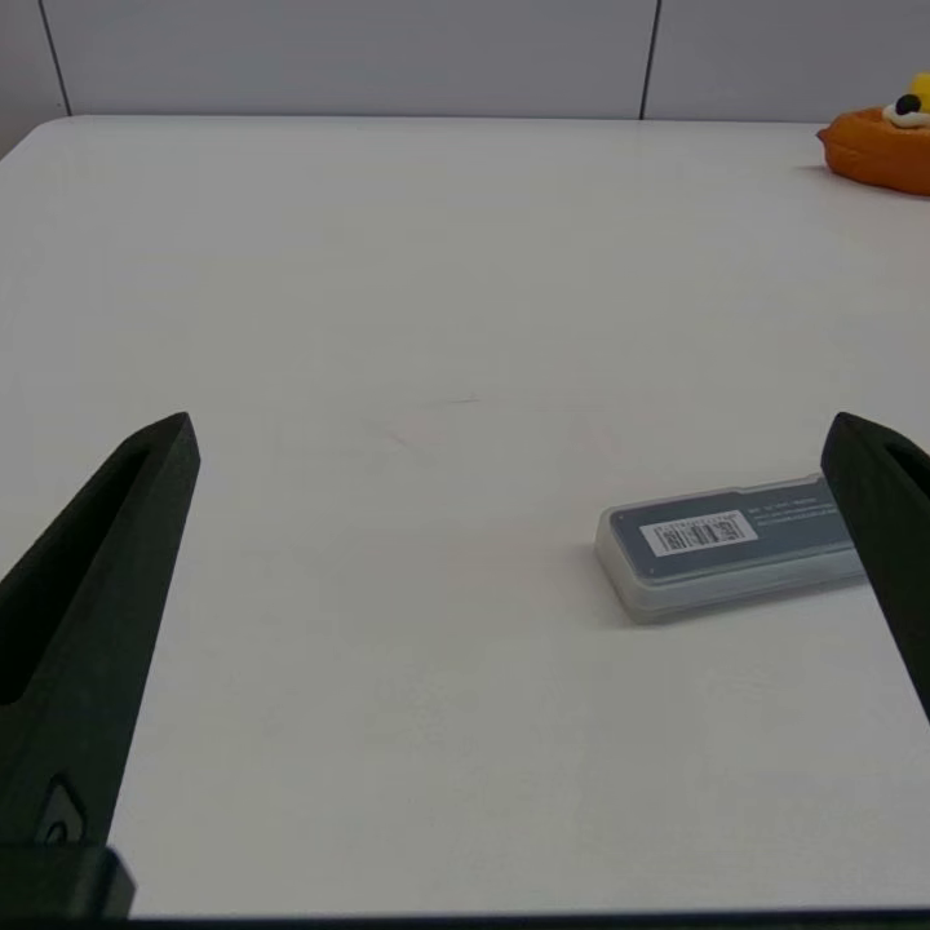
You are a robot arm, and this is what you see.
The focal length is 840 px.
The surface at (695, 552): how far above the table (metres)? approx. 0.015 m
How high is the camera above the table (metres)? approx. 0.192 m
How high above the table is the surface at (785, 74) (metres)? approx. 0.031 m
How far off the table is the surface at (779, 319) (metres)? approx. 0.000 m
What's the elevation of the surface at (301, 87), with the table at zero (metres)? approx. 0.020 m
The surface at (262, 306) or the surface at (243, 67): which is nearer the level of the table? the surface at (262, 306)
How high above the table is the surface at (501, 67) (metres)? approx. 0.033 m
